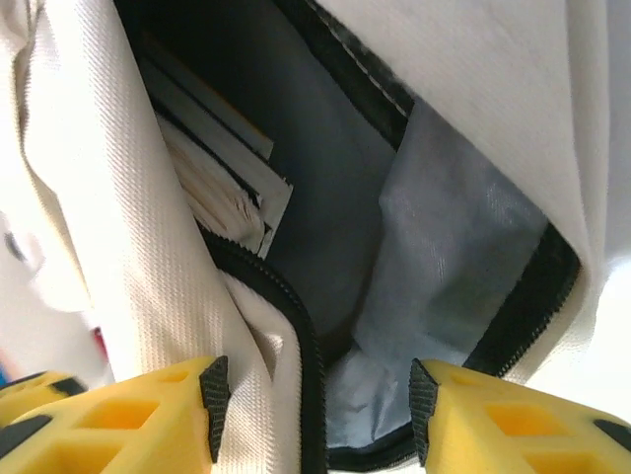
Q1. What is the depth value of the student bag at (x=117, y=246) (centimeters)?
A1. 8.8 centimetres.

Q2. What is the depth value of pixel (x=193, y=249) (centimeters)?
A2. 9.1 centimetres.

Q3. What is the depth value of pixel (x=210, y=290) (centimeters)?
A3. 9.2 centimetres.

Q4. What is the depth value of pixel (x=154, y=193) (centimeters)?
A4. 8.8 centimetres.

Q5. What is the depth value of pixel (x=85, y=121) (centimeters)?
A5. 8.6 centimetres.

